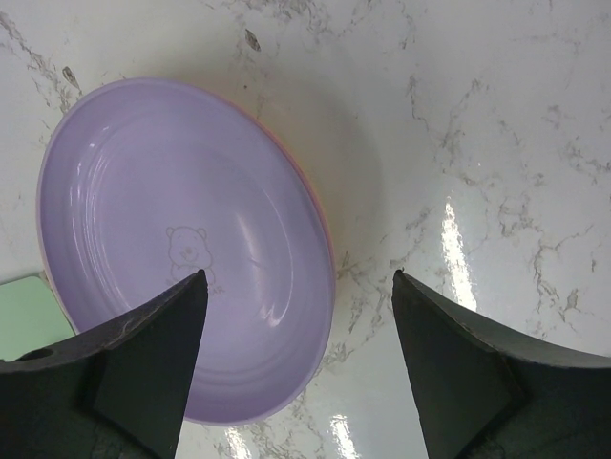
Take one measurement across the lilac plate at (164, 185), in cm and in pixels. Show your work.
Actual size ≈ 19.3 cm
Edge pixels: (53, 136), (323, 350)
Apparent size = √((323 - 53)² + (350 - 136)²) = 345 px
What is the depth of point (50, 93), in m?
0.25
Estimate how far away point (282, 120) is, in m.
0.22
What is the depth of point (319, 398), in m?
0.26
